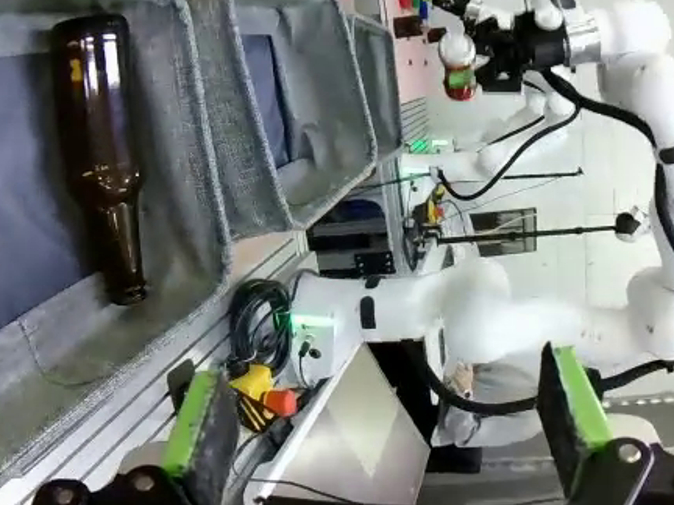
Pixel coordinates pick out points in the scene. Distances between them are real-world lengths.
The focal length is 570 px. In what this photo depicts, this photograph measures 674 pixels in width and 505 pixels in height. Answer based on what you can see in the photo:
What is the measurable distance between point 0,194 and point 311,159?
45.8cm

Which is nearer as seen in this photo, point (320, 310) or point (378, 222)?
point (320, 310)

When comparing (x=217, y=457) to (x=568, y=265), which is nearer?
(x=217, y=457)

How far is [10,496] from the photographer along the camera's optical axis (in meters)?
0.424

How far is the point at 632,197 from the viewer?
10.222 ft

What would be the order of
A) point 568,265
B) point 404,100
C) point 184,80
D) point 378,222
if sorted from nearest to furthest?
point 184,80
point 404,100
point 378,222
point 568,265

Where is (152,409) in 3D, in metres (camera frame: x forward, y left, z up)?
(0.645, 0.225, -0.191)

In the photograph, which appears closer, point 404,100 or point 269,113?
point 269,113

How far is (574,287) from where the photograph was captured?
3576 mm

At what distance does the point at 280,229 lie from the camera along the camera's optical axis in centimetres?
46.7

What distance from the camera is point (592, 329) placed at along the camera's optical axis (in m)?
0.854

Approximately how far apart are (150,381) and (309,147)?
353 millimetres

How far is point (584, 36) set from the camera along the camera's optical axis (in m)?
0.714

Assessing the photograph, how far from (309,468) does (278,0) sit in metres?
0.732

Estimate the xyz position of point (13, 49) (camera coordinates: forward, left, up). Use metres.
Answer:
(0.295, 0.203, 0.123)

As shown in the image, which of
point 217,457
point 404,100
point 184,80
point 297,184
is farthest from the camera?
point 404,100

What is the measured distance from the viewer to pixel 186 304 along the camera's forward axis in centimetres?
38.7

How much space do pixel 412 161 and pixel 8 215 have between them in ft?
5.973

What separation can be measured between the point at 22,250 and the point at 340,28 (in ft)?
1.565

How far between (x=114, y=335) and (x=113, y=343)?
0.057 ft

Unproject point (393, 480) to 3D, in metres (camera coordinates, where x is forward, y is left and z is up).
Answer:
(1.145, -0.118, -0.493)

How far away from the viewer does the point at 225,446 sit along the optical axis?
5.03 inches

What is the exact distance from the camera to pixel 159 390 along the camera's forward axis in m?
0.666
